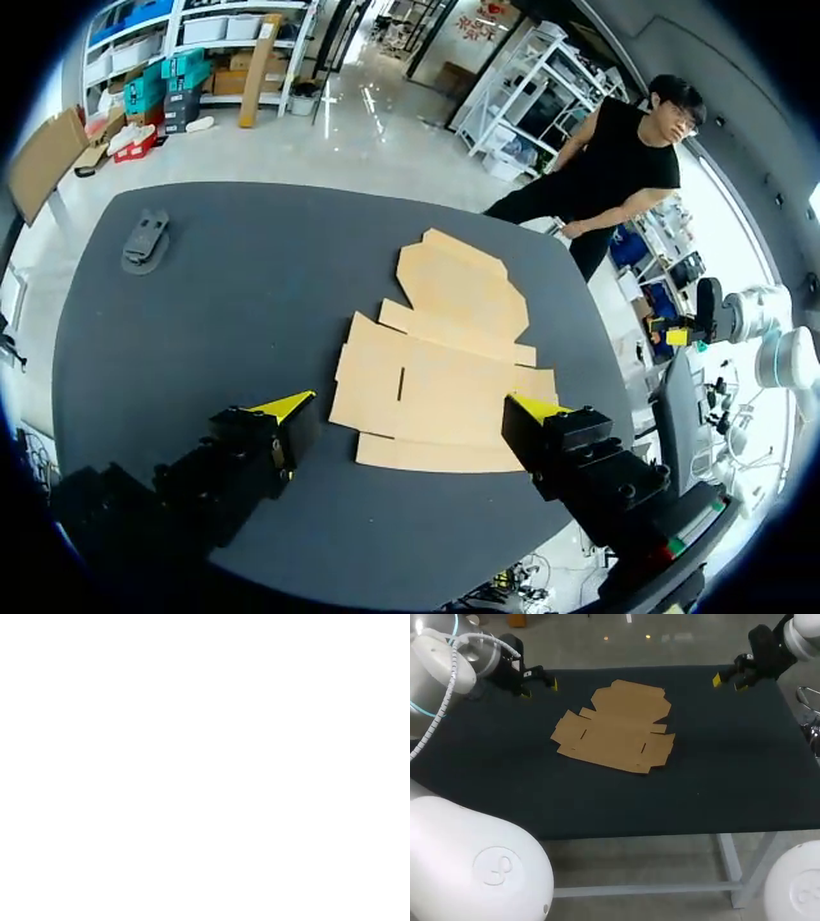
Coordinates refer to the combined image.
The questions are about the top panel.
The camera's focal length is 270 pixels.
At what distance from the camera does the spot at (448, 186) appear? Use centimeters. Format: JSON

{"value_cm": 210.7}

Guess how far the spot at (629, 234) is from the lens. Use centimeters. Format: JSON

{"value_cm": 317.3}

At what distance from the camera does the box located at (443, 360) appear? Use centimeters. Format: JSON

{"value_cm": 36.3}

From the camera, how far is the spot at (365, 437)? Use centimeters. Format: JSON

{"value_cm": 27.1}

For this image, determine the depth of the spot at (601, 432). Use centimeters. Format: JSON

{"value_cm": 6.3}

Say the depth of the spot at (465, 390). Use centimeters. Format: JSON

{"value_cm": 35.4}

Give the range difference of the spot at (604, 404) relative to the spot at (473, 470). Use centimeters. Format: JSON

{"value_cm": 18.6}

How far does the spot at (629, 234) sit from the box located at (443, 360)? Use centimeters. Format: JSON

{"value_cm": 452.3}

